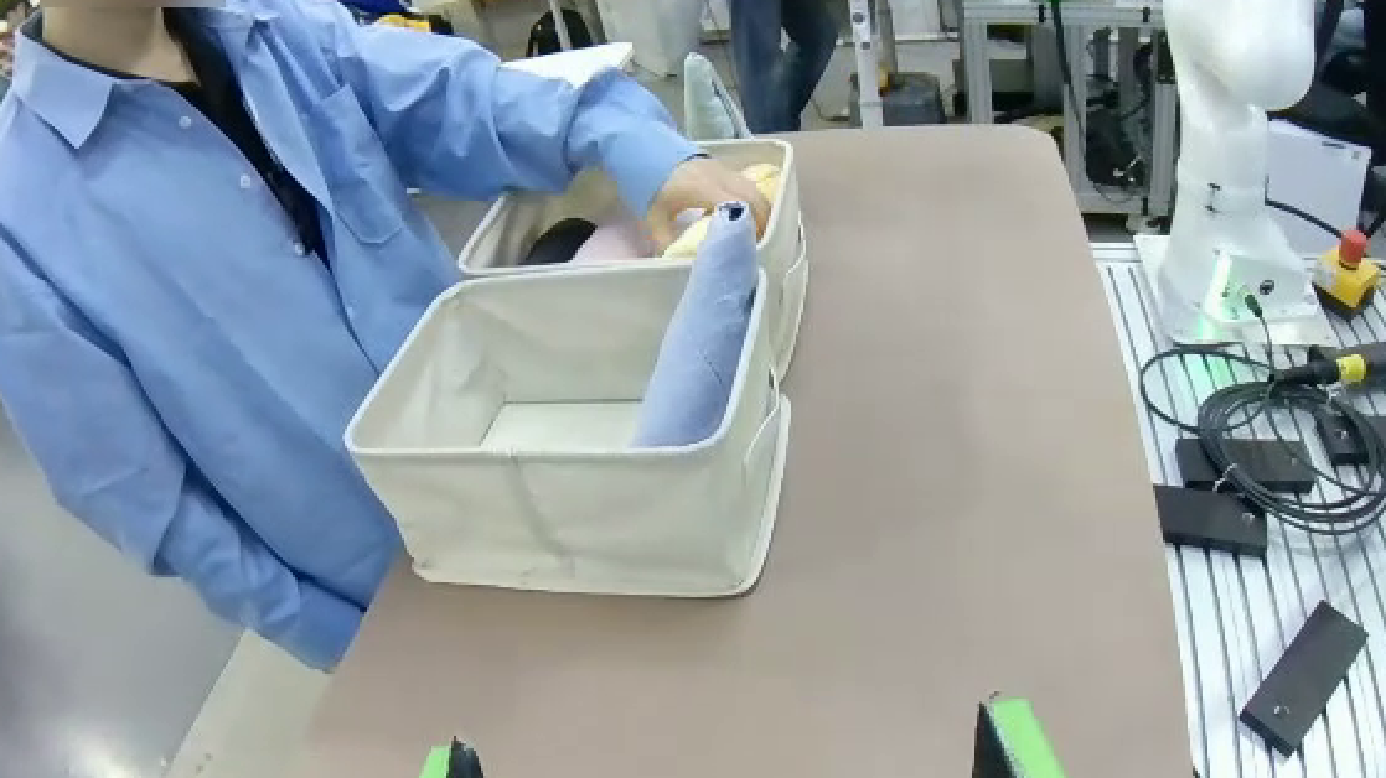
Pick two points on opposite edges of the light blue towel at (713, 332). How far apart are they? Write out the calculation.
Physical size ≈ 5.4 cm
Edges: (672, 319), (743, 343)
Size in the image = √((743 - 672)² + (343 - 319)²) = 75 px
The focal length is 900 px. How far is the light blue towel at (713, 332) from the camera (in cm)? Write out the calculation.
Depth = focal length × physical size / size in the image = 900 × 5.4 / 75 = 64.8 cm
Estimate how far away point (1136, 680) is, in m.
0.503
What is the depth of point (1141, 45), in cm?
222.7
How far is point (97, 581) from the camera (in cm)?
230.9
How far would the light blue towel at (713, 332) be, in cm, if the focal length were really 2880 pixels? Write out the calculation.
Depth = focal length × physical size / size in the image = 2880 × 5.4 / 75 = 207.4 cm
